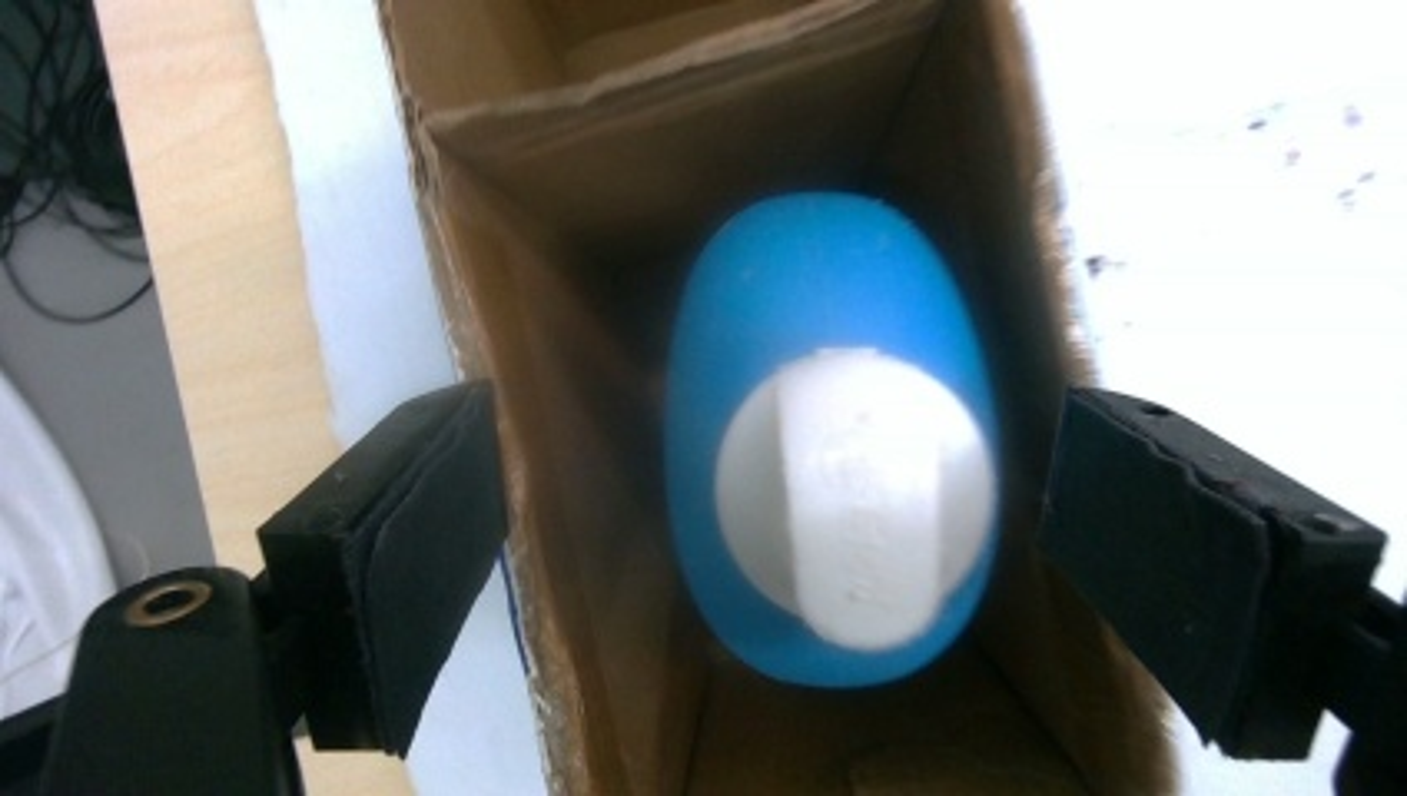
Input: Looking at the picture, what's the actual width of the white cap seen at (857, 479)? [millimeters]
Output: ~32 mm
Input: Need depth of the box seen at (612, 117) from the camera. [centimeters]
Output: ~13 cm
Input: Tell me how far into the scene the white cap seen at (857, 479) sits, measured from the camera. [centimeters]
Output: ~8 cm
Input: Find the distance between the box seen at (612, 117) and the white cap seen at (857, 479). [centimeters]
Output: ~8 cm
